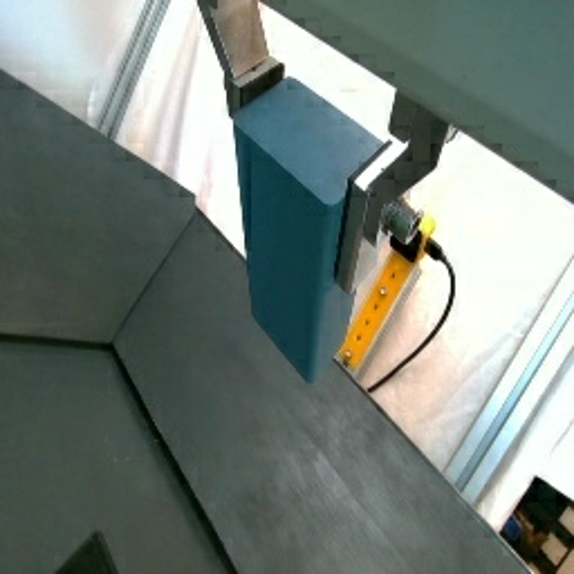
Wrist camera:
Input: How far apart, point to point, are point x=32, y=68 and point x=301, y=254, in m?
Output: 0.93
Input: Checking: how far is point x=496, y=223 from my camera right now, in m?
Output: 0.48
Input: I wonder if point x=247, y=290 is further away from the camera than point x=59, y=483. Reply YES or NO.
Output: YES
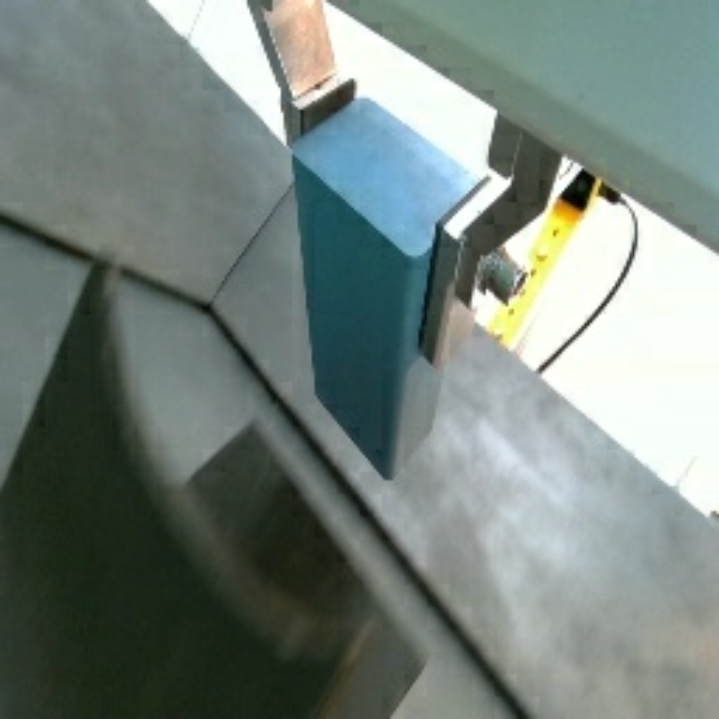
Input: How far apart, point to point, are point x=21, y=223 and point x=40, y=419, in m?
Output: 0.22
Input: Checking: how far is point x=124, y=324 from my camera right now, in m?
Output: 0.31
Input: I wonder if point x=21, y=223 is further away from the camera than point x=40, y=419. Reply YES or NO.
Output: YES
